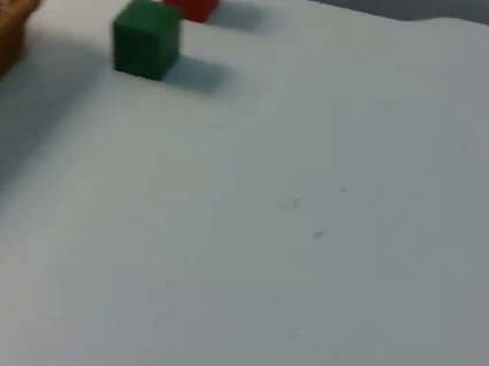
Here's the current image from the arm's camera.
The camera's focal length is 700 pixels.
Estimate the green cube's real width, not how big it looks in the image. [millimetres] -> ~62 millimetres.
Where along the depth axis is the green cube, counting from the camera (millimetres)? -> ~627 millimetres.
